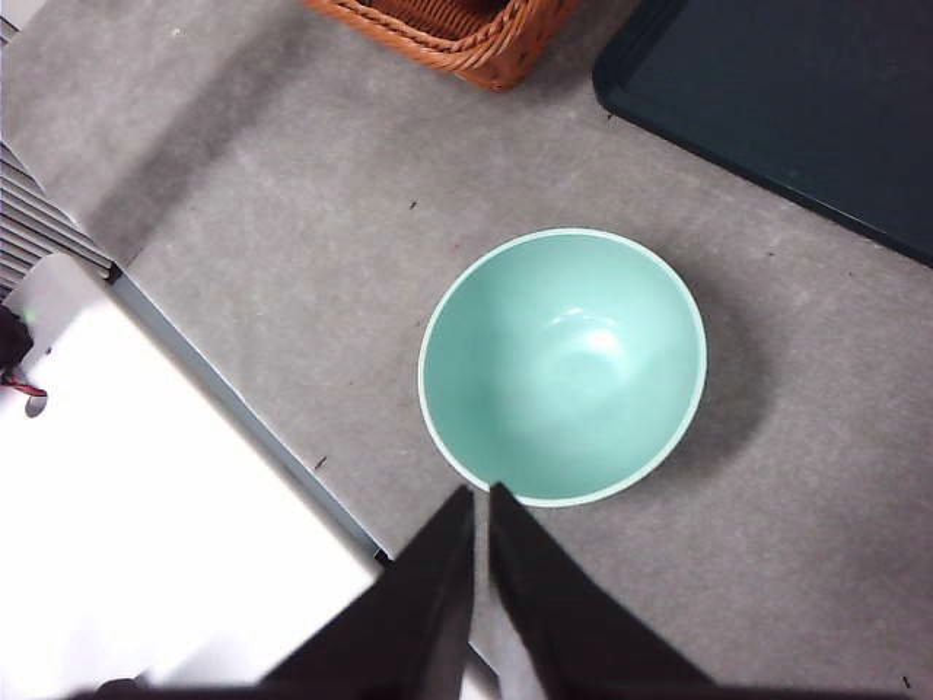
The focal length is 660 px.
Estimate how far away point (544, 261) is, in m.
0.309
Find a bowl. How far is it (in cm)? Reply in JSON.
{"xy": [564, 366], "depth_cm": 32.4}
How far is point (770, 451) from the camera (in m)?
0.282
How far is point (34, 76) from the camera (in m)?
0.585
